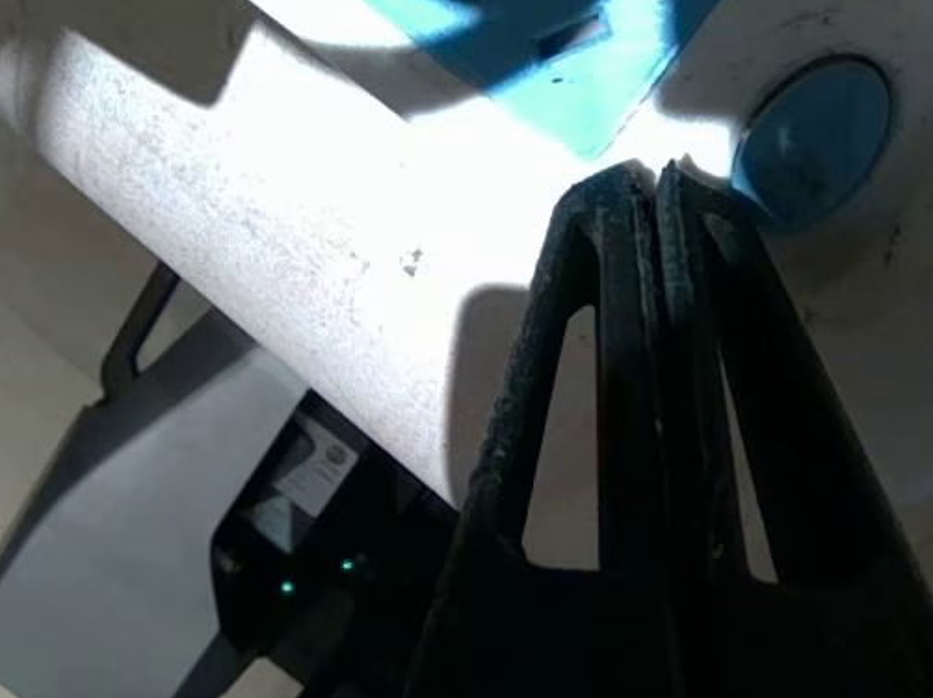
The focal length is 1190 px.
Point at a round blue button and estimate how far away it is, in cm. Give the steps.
Location: (818, 129)
Endpoints: (770, 95), (862, 187)
Size in the image = √((862 − 770)² + (187 − 95)²) = 130 px
Physical size ≈ 1.4 cm
Depth = focal length × physical size ÷ size in the image = 1190 × 1.4 ÷ 130 = 12.8 cm
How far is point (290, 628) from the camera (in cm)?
78.6
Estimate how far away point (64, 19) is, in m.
0.181
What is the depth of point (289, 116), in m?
0.173
